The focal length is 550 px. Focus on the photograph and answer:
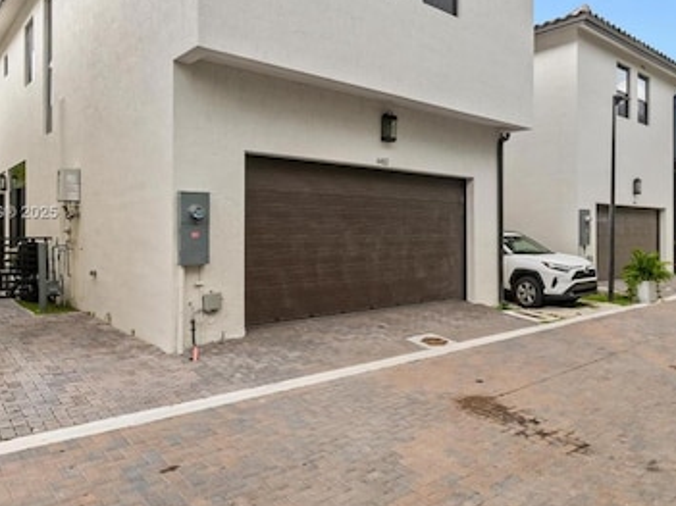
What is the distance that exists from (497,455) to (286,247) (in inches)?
201

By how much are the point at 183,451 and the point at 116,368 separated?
2767 millimetres

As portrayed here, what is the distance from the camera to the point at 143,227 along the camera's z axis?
8.40 m

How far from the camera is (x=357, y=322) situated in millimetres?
9021

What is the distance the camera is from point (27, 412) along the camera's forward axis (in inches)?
221

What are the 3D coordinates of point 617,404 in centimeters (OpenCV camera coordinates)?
(287, 156, 537)

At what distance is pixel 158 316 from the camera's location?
7.95 meters

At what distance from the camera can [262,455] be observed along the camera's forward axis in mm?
4508

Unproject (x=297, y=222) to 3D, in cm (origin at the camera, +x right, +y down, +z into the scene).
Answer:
(-56, -51, 878)

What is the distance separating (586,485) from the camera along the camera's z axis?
3.74 meters

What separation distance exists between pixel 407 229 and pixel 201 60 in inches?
184

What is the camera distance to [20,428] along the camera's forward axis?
525 centimetres

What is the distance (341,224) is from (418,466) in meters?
5.52

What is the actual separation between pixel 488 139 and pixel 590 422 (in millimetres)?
7385

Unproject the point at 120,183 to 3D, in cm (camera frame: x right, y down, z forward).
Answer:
(-329, -113, 921)

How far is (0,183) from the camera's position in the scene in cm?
1871

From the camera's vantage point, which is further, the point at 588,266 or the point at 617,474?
the point at 588,266

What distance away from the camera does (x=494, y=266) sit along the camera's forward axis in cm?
1138

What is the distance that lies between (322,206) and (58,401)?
4484mm

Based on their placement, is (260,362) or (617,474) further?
(260,362)

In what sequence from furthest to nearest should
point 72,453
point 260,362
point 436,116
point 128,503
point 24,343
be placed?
point 436,116 → point 24,343 → point 260,362 → point 72,453 → point 128,503

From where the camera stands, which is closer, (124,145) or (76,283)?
(124,145)

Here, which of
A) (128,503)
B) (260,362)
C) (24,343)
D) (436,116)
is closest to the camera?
(128,503)
